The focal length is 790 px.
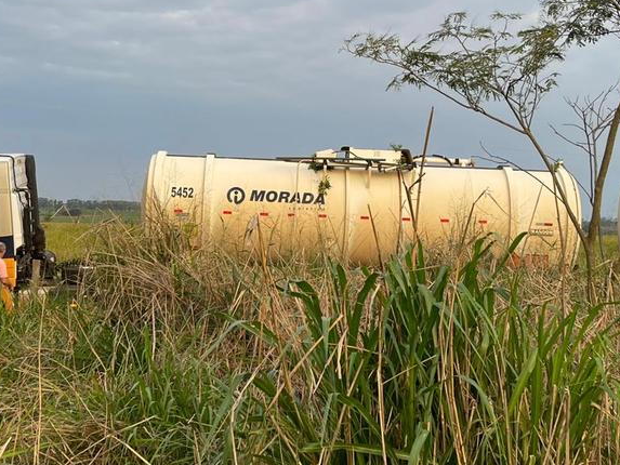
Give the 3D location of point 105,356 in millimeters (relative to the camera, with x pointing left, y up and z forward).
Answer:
(1572, -950, 6089)

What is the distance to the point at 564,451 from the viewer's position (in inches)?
130

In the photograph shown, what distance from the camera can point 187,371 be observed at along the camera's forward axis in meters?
5.20

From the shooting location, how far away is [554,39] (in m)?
11.5

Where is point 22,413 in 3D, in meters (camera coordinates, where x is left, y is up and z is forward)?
(1.80, -1.14, 4.96)

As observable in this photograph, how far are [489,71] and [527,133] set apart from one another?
1.09 metres

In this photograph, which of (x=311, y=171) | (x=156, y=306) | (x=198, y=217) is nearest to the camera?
(x=156, y=306)

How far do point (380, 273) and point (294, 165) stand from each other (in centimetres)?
1079

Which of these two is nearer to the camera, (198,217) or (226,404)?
(226,404)

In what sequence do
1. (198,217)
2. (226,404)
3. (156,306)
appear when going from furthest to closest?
(198,217) → (156,306) → (226,404)

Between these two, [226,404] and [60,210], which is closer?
[226,404]

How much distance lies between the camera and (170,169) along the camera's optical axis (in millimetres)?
14117

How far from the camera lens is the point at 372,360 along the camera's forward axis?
3.39 m

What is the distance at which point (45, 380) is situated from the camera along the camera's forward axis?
5397 mm

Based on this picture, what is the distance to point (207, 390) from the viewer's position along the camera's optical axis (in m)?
4.94

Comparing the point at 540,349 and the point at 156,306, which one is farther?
the point at 156,306

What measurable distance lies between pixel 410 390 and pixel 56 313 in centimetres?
466

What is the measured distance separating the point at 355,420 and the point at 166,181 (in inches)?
439

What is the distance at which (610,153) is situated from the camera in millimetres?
10697

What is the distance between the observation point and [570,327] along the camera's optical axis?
326cm

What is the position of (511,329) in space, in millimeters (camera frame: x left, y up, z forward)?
(-811, -388, 3292)

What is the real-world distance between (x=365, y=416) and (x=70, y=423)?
7.80 feet

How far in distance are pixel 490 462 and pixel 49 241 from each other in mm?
13718
